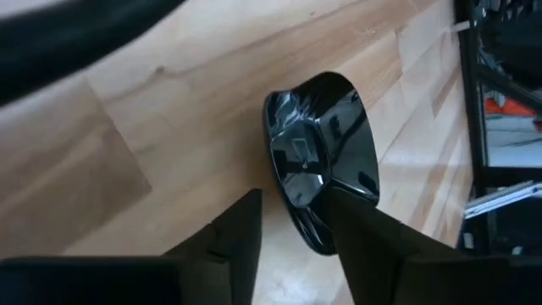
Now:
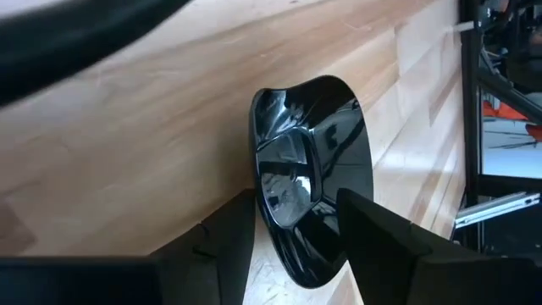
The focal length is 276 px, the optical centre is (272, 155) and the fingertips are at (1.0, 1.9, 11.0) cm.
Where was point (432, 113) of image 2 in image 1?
[435, 108]
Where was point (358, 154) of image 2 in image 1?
[362, 143]
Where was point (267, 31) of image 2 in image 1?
[288, 41]
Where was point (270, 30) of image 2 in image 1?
[290, 40]
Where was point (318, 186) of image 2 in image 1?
[328, 170]
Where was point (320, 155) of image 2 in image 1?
[327, 143]
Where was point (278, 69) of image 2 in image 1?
[294, 73]
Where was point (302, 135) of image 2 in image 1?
[310, 127]
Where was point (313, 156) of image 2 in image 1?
[321, 142]
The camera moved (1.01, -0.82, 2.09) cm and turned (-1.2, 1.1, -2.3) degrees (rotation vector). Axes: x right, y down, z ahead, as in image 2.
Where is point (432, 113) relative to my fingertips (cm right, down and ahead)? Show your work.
Same point in image 1: (435, 108)
Lens distortion: small
Corrected for the turn = (435, 108) rotated by (1.2, -1.1, 2.3) degrees = (430, 109)
Disparity in y = 109 - 113 = -4 px, too small to triangulate
Depth by eye ≈ 29.6 cm
Right of the camera = (x - centre x) × depth / focal length = (432 - 272) × 29.6 / 276 = 17.2 cm
Down from the camera = (y - centre y) × depth / focal length = (113 - 155) × 29.6 / 276 = -4.5 cm
Offset = (right, down, depth) - fingertips = (17.2, -4.5, 29.6) - (1.0, 1.9, 11.0) = (16.2, -6.4, 18.6) cm
Is that point where the fingertips would close? no
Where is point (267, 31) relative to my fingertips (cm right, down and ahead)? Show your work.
Same point in image 1: (288, 41)
Lens distortion: small
Corrected for the turn = (288, 41) rotated by (1.2, -1.1, 2.3) degrees = (288, 35)
Disparity in x = 288 - 267 = 21 px
Pixels from centre = 288 - 272 = 16 px
Depth = (focal length × move right - pixels from centre × move ahead) / disparity = (276 × 1.01 - 16 × 2.09) / 21 = (278.76 - 33.44) / 21 = 245.32 / 21 = 11.7 cm
Right of the camera = (x - centre x) × depth / focal length = (267 - 272) × 11.7 / 276 = -0.2 cm
Down from the camera = (y - centre y) × depth / focal length = (31 - 155) × 11.7 / 276 = -5.3 cm
Offset = (right, down, depth) - fingertips = (-0.2, -5.3, 11.7) - (1.0, 1.9, 11.0) = (-1.2, -7.2, 0.7) cm
Is that point where the fingertips would close? no
